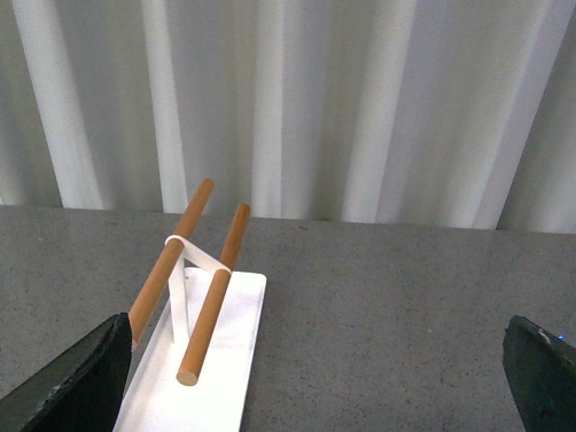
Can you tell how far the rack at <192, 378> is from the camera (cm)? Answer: Around 29.9cm.
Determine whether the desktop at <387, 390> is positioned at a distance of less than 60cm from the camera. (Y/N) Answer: Y.
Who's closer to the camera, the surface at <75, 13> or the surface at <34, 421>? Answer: The surface at <34, 421>.
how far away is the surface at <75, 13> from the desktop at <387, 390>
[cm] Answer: Around 57.3cm.
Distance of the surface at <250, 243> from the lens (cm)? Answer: Around 65.4cm.
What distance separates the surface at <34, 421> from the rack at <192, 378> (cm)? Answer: Around 25.0cm.
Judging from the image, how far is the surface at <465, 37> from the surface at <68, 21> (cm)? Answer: Around 50.2cm.
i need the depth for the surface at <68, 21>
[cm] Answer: Around 57.0cm.
